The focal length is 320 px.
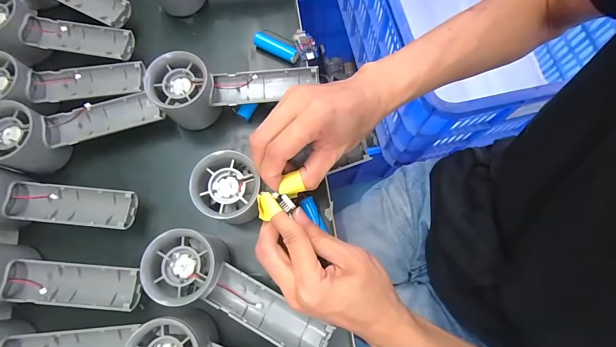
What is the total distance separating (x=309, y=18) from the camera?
2.994 ft

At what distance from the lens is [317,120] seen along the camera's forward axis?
8.90 inches

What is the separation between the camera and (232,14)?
1.244ft

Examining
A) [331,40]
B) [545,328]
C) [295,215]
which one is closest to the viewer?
[295,215]

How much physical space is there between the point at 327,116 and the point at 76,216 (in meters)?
0.25

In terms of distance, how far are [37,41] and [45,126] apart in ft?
0.35

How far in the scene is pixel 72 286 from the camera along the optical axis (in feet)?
0.91

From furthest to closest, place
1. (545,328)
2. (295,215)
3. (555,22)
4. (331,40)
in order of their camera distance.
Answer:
(331,40), (555,22), (545,328), (295,215)

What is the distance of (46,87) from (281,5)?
0.27 metres

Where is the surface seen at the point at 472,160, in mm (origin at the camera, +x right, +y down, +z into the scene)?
(227, -18, 439)

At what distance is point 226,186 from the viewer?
274mm

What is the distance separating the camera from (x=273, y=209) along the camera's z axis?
0.25 m

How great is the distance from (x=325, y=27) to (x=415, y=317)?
0.88 metres

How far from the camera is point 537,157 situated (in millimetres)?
303

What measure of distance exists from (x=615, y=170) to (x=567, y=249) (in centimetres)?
7.7

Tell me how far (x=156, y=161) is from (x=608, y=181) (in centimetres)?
40.1

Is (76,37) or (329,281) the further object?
(76,37)

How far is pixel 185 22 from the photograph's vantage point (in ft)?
1.21

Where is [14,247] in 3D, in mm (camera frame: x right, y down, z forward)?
(-264, 66, 286)

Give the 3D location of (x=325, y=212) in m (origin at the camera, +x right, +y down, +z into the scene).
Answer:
(0.017, 0.038, 0.310)

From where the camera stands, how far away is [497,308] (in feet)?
1.15

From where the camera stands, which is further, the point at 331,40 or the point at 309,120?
the point at 331,40

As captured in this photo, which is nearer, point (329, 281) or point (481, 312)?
point (329, 281)
